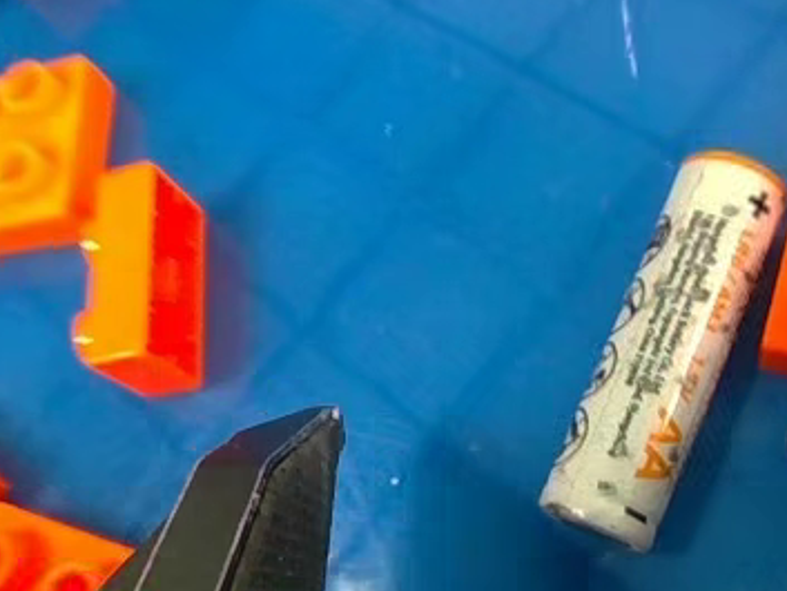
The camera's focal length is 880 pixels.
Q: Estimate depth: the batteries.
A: 11 cm.
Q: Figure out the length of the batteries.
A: 5 cm.
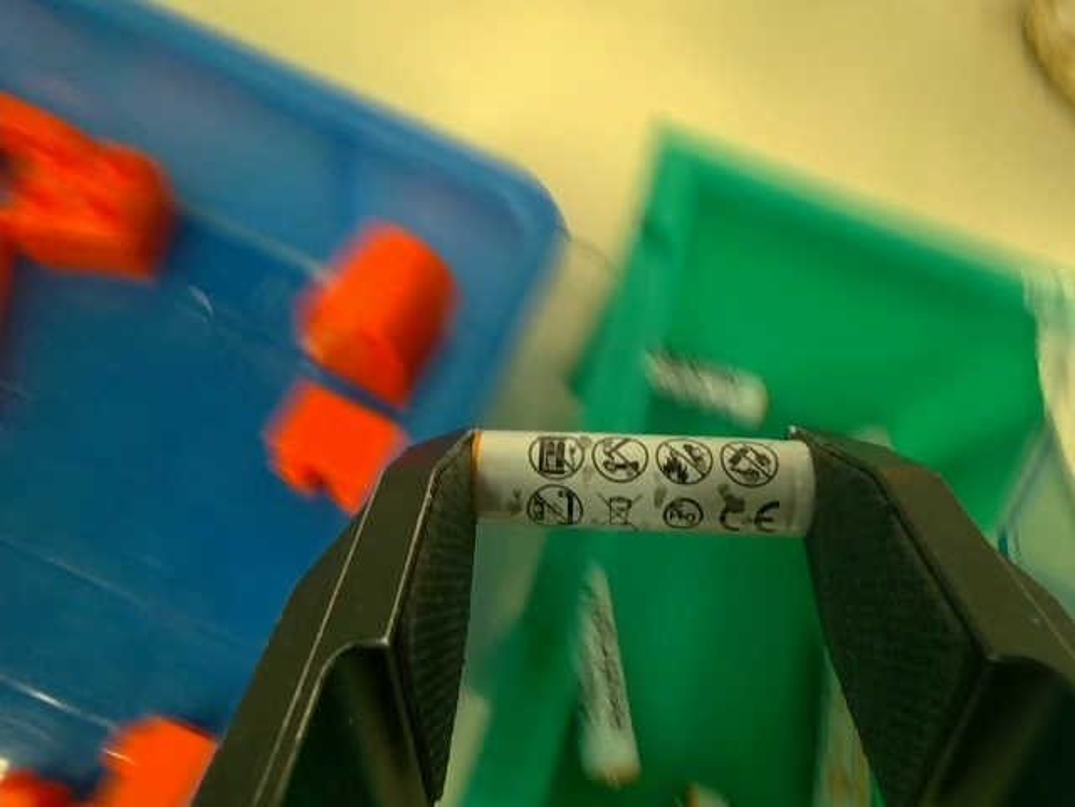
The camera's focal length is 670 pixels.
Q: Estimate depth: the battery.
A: 9 cm.
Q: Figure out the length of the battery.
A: 5 cm.
